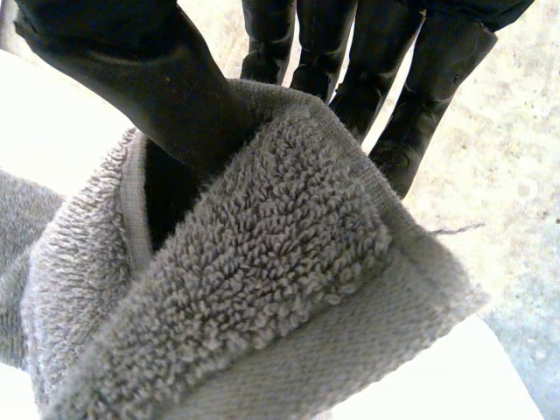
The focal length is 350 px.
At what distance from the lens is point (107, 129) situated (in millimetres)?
631

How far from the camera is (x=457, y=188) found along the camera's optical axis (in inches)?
23.46

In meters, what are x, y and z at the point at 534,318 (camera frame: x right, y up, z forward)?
(0.453, -0.196, 0.601)

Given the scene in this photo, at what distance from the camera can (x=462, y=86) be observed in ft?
1.847

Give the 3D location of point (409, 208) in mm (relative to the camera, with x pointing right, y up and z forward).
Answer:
(241, -3, 627)

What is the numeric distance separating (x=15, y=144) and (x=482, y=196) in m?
0.704

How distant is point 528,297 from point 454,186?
0.233 meters

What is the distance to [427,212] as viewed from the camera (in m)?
0.618

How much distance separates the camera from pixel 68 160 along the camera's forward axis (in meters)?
0.469

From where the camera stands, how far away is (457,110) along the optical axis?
573 millimetres

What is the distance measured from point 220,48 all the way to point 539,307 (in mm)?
748

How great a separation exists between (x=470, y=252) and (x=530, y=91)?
278 millimetres

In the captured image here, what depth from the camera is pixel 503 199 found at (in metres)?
0.578

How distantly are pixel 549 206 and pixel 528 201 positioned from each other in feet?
0.097

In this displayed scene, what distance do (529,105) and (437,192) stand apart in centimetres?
19.0

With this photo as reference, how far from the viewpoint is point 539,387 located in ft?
2.046

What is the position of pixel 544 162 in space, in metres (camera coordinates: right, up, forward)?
(0.431, 0.072, 0.549)

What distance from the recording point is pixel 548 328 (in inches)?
23.52
